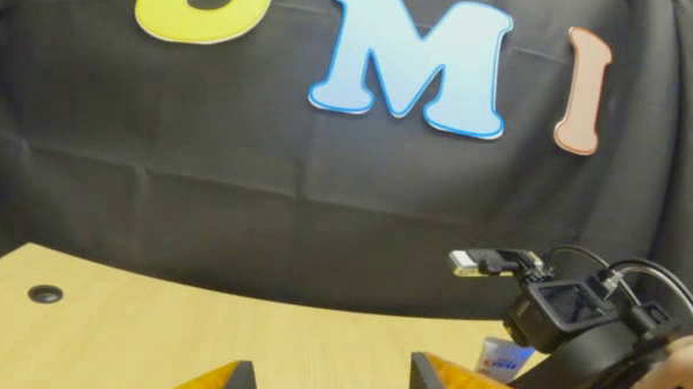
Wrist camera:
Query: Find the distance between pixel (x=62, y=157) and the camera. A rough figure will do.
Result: roughly 669mm
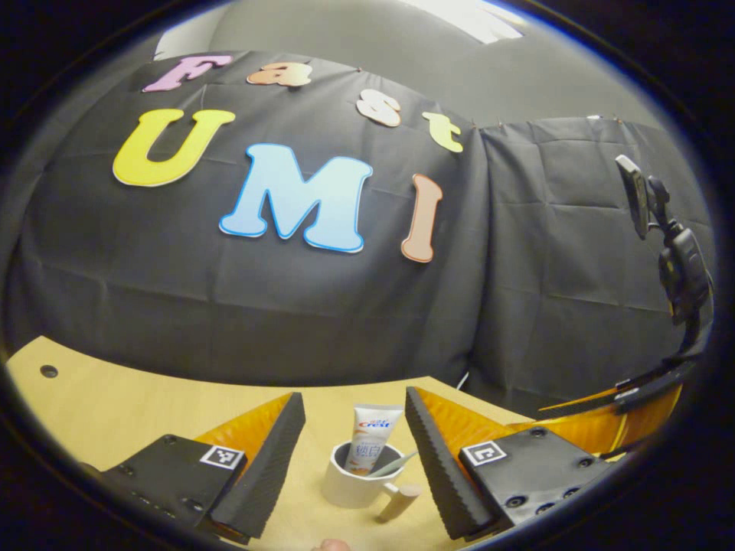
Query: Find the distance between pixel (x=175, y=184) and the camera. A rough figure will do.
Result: roughly 477mm
